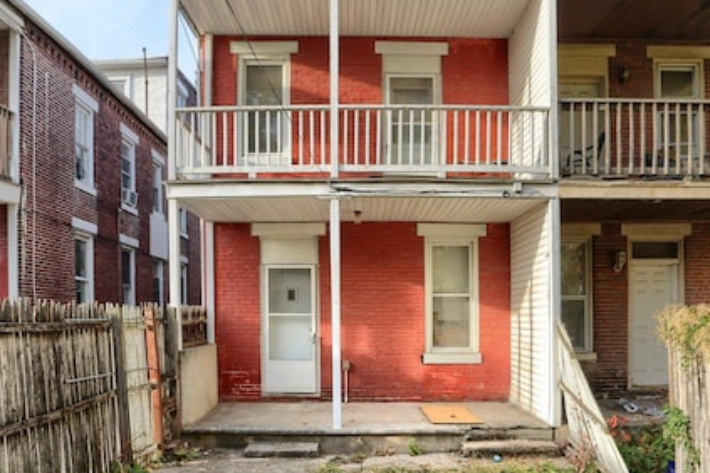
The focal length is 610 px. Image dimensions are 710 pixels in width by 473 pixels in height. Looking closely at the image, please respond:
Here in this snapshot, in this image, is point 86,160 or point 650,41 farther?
point 86,160

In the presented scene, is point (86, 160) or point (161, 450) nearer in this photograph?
point (161, 450)

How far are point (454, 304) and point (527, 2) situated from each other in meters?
4.81

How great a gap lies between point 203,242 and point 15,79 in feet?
13.0

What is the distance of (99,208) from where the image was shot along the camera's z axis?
43.1ft

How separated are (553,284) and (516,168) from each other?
159 centimetres

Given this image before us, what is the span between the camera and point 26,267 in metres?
10.2

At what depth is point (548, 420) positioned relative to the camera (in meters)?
7.82

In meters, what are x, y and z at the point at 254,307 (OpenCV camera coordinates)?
(-1.62, 1.15, 10.10)

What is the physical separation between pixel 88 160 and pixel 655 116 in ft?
34.2

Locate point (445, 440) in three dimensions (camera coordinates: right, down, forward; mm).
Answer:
(1167, 2605, 7858)

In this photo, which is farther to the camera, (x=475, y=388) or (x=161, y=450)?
(x=475, y=388)

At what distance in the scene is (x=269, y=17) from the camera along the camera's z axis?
947cm

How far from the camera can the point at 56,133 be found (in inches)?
443

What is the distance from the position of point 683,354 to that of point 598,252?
16.4ft

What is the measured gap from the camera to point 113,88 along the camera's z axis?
13480 millimetres

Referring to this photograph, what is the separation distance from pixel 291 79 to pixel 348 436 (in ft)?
18.8

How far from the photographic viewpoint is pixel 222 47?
33.5ft

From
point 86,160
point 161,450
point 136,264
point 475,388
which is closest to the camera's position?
point 161,450

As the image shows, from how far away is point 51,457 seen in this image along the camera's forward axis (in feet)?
17.1

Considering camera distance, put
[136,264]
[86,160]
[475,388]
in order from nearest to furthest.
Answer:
[475,388] < [86,160] < [136,264]

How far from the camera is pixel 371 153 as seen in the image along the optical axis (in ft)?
32.1

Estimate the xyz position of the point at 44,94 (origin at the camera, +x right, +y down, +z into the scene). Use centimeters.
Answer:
(-539, -248, 1096)
